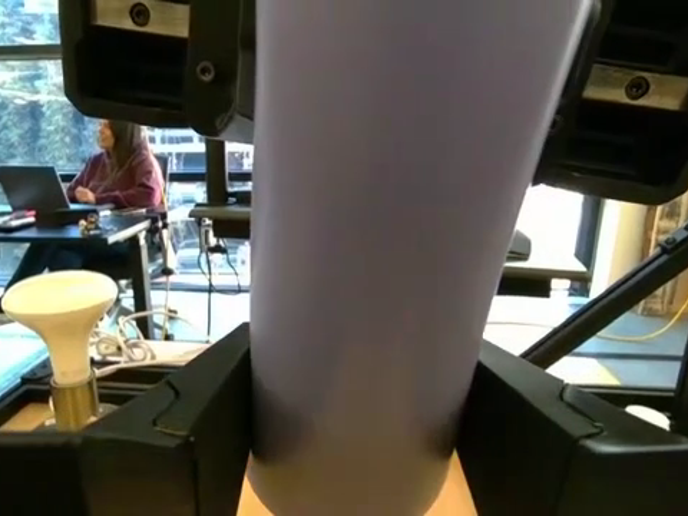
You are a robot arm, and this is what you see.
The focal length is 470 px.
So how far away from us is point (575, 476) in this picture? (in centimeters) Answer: 6.4 cm.
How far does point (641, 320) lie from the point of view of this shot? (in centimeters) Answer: 305.4 cm.
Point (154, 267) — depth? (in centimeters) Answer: 211.8 cm.
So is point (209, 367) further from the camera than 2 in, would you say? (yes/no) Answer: Yes.
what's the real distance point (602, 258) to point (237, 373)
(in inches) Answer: 143.8 in.
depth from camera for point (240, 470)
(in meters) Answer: 0.090 m.
